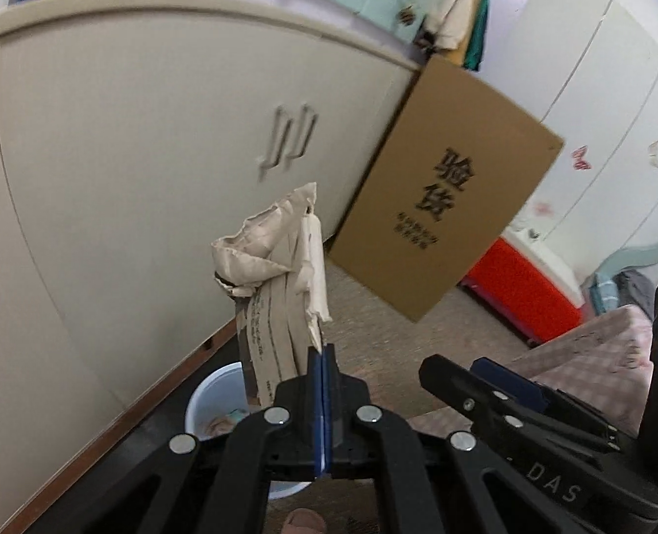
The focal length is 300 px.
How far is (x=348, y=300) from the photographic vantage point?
1.06 metres

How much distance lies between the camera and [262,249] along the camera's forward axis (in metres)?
0.17

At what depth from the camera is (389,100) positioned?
0.70 m

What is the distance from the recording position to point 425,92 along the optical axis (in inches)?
27.80

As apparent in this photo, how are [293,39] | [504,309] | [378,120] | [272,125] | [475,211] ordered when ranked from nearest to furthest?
[293,39] → [272,125] → [378,120] → [475,211] → [504,309]

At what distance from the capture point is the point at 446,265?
0.94m

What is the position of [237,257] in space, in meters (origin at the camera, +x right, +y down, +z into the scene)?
(-0.050, -0.006, 0.160)

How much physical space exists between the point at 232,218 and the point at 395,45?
0.72 metres

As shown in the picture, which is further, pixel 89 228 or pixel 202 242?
pixel 202 242

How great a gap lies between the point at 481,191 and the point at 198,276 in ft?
2.50

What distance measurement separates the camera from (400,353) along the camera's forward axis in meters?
0.99

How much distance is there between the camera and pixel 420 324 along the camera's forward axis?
44.07 inches

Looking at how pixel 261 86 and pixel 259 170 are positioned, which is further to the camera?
pixel 259 170

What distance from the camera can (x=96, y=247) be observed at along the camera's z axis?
0.805ft

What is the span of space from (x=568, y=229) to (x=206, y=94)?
5.549 feet

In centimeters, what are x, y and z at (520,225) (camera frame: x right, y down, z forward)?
(88.3, -19.9, 117.9)

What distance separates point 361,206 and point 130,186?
81.9cm
